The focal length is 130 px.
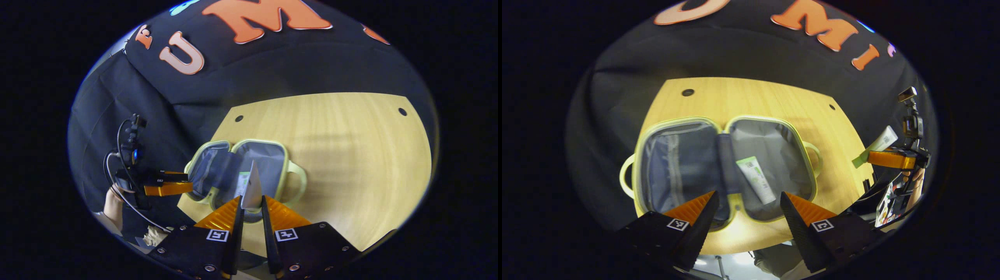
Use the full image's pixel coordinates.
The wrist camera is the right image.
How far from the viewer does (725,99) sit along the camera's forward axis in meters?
0.480

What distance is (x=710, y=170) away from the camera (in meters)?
0.289

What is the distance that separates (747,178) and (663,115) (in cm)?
38.9

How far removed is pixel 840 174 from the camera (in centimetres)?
43.8

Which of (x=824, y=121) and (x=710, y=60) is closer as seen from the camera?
(x=710, y=60)

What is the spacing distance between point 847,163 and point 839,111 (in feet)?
1.592

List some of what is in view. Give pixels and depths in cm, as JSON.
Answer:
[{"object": "table", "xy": [755, 97], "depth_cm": 53.0}, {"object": "suitcase", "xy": [724, 171], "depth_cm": 26.2}]

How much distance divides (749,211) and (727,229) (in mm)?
86

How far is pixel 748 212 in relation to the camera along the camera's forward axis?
0.254 meters

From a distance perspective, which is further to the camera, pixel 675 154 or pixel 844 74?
pixel 844 74

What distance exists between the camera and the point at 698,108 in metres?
0.425

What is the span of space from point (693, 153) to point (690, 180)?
82mm

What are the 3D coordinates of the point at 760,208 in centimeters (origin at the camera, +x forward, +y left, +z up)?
(29.2, -2.9, -20.2)

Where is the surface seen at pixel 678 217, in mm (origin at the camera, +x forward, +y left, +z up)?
(72, 59, -72)

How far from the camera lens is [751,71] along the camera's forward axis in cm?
51.0

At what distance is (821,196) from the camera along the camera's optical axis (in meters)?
0.364

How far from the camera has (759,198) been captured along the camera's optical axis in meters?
0.308

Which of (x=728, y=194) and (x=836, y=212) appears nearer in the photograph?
(x=728, y=194)
